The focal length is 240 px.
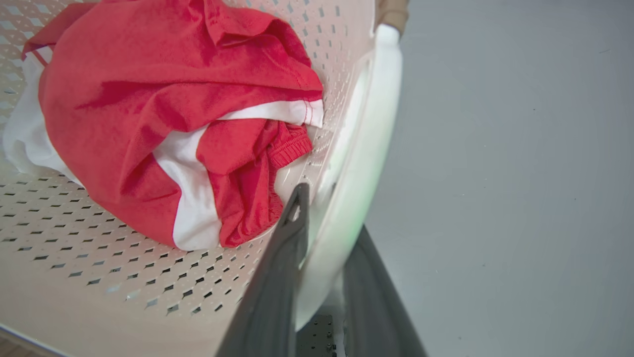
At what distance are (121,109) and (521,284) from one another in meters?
0.52

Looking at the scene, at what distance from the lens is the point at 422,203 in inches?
13.70

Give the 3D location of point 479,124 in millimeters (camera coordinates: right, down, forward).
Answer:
(235, -73, 342)

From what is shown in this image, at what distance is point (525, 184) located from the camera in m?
0.34

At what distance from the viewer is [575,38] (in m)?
0.38

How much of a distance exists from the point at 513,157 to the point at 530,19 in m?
0.25

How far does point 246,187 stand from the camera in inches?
8.63

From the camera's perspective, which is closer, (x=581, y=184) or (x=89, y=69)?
(x=89, y=69)

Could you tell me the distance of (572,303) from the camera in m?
0.34

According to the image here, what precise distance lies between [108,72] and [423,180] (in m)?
0.36

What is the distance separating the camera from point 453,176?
1.129 ft

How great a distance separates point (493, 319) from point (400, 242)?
17.9 cm

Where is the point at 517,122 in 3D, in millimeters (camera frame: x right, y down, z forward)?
(297, -77, 346)

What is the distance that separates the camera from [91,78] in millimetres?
170

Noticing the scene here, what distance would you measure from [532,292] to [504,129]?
0.24m

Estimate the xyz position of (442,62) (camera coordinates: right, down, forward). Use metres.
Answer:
(0.193, -0.172, 0.363)

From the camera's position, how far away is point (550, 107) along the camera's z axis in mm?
355

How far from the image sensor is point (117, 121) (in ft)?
0.59

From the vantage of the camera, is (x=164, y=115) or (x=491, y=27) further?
(x=491, y=27)

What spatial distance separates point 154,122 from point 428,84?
348 millimetres

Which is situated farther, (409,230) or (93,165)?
(409,230)
